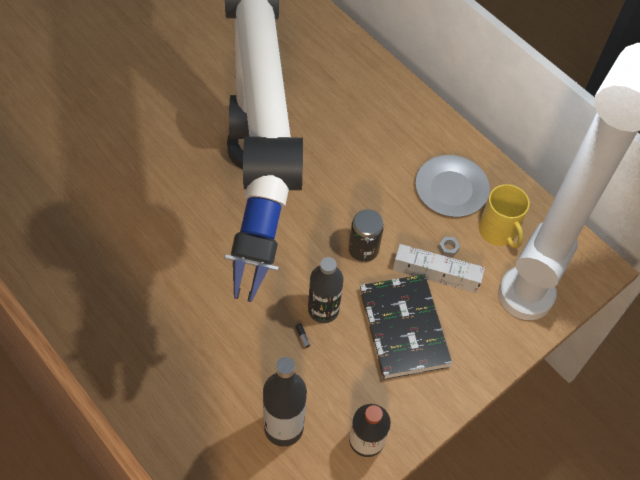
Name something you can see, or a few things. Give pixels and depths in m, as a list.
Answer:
- mug (501, 225): 1.872 m
- plate (452, 185): 2.011 m

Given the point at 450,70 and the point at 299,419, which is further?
the point at 450,70

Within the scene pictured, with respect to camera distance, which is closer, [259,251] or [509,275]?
[259,251]

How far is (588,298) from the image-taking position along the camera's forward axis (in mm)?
1884

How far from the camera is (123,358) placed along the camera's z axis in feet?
5.81

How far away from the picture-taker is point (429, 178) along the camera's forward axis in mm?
2013

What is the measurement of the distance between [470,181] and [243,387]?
0.69 metres

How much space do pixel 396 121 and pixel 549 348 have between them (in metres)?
0.64

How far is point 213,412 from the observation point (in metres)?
1.72

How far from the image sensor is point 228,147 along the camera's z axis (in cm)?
200.2

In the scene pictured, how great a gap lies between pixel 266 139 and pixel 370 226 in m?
0.35

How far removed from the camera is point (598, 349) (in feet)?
8.55

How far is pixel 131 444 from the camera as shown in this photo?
1683 mm

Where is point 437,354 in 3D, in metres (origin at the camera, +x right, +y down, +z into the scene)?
(0.232, 0.226, 1.778)

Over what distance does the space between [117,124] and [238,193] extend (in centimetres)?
33.8

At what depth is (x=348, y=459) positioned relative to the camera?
5.532 feet

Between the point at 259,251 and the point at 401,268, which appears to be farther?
the point at 401,268

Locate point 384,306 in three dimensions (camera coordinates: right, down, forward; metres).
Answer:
(0.131, 0.135, 1.827)
